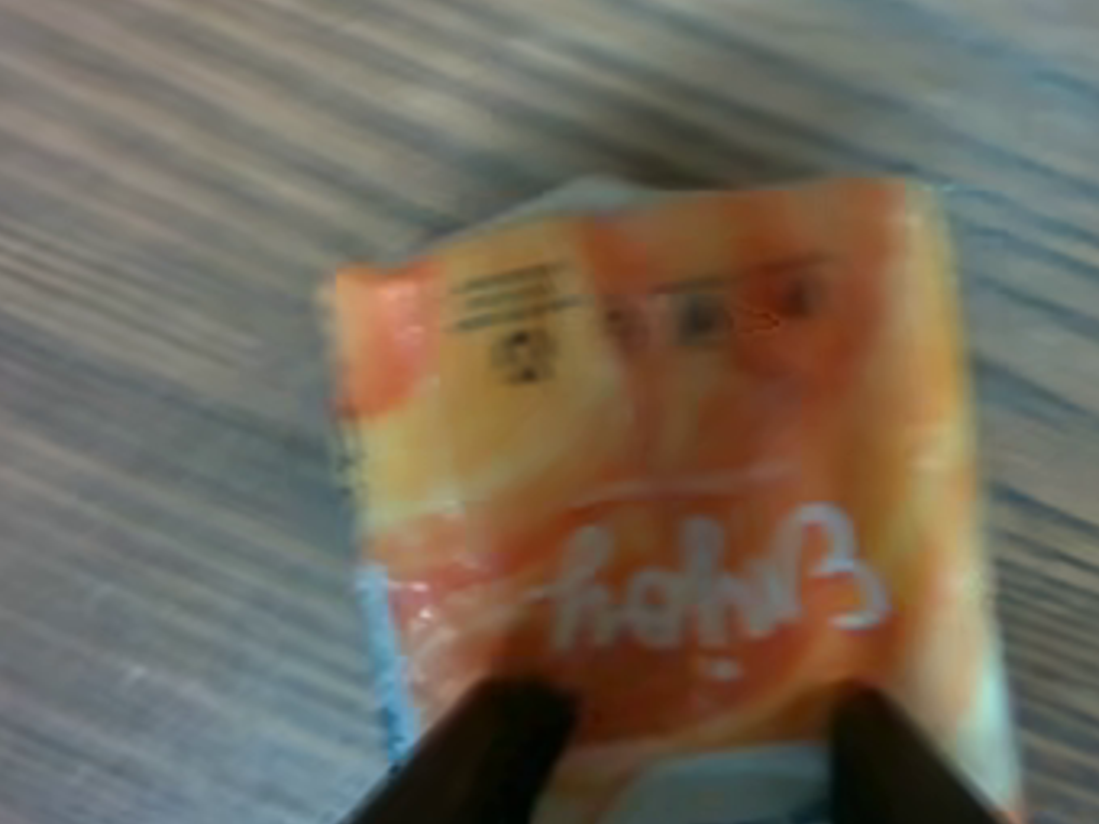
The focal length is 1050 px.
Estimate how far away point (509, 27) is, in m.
0.108
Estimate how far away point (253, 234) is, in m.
0.111
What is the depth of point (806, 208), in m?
0.088
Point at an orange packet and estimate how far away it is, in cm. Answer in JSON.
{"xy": [651, 379], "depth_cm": 8.5}
